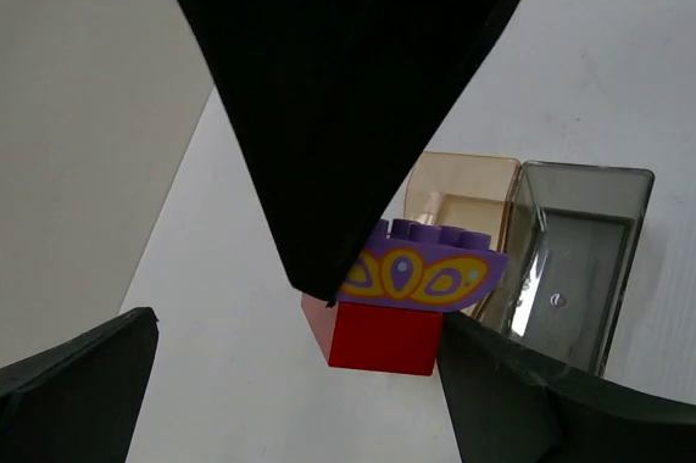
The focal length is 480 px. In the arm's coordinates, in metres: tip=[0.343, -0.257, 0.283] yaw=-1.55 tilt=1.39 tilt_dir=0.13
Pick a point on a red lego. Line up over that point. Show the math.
Red lego: pixel (369, 338)
Spot straight below the gripper: (480, 424)
Error right in the image ~ 0.027 m (as if seen from straight overhead; perspective puts the point's pixel left of the landing spot)
Error up in the image ~ -0.012 m (as if seen from straight overhead; perspective puts the point's pixel above the landing spot)
Image right, in the arm's axes = (cos(yaw), sin(yaw)) = (cos(-1.55), sin(-1.55)) = (0.021, -1.000)
Image up, in the arm's axes = (-sin(yaw), cos(yaw)) = (1.000, 0.021)
Move = error right * image right + error up * image up = 0.027 * (0.021, -1.000) + (-0.012) * (1.000, 0.021) = (-0.011, -0.027) m
Goal = tip + move = (0.343, -0.257) + (-0.011, -0.027) = (0.332, -0.284) m
Distance to move = sqrt((-0.011)**2 + (-0.027)**2) = 0.029 m
Lined up already (within 0.02 m)? 0.029 >= 0.02, so no
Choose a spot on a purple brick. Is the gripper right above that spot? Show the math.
Purple brick: pixel (429, 268)
Spot straight below the gripper: (480, 424)
Error right in the image ~ 0.047 m (as if seen from straight overhead; perspective puts the point's pixel left of the landing spot)
Error up in the image ~ 0.003 m
Image right, in the arm's axes = (cos(yaw), sin(yaw)) = (cos(-1.55), sin(-1.55)) = (0.021, -1.000)
Image up, in the arm's axes = (-sin(yaw), cos(yaw)) = (1.000, 0.021)
Move = error right * image right + error up * image up = 0.047 * (0.021, -1.000) + 0.003 * (1.000, 0.021) = (0.004, -0.047) m
Goal = tip + move = (0.343, -0.257) + (0.004, -0.047) = (0.347, -0.304) m
Distance to move = sqrt(0.004**2 + (-0.047)**2) = 0.047 m
Lined up (within 0.02 m)? 0.047 >= 0.02, so no
